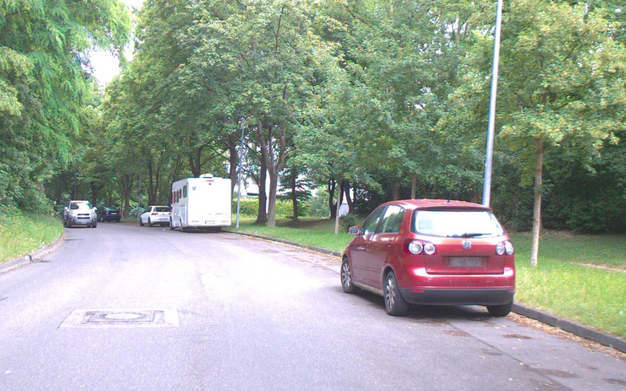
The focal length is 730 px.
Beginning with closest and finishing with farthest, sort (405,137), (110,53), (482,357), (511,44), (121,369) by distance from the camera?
(121,369) < (482,357) < (511,44) < (110,53) < (405,137)

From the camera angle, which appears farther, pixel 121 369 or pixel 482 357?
pixel 482 357

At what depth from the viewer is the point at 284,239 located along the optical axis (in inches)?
1139

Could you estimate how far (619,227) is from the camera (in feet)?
89.4

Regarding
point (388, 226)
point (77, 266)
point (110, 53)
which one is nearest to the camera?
point (388, 226)

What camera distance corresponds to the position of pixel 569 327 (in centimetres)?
919

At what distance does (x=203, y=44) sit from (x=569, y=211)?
20192mm

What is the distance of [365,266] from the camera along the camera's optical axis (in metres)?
11.7

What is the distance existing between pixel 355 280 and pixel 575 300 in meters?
3.56

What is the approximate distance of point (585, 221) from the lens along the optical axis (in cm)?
2795

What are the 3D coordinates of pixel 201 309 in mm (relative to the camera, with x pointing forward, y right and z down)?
(9866, -1512, 1478)

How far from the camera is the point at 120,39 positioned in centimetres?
2134

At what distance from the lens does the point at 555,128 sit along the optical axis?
1313 cm

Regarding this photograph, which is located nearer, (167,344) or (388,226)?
(167,344)

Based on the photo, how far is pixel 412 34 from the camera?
70.2ft

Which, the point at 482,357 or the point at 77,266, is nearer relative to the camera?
the point at 482,357

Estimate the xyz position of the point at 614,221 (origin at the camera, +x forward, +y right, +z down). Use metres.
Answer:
(26.96, 10.94, 0.91)

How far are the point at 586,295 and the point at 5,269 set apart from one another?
445 inches

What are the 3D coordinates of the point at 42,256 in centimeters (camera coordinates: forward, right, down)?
(1940, -729, 156)

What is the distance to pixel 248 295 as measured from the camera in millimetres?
11538

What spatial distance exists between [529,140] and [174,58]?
2682cm

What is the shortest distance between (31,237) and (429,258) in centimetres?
1617

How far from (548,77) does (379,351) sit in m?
7.98
